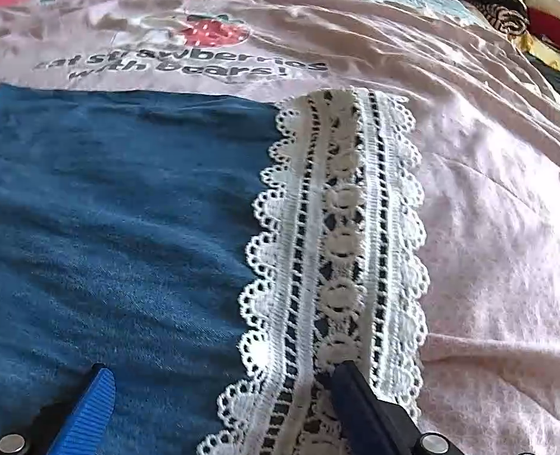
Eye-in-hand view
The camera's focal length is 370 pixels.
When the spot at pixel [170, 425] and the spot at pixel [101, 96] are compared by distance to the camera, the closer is the spot at pixel [170, 425].
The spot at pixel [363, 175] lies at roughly 14.3 centimetres from the camera.
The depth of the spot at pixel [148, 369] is 10.1 centimetres.
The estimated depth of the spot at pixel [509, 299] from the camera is 13.3 centimetres.
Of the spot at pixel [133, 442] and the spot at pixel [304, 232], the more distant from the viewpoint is the spot at pixel [304, 232].
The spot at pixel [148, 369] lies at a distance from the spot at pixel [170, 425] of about 1.9 centimetres.
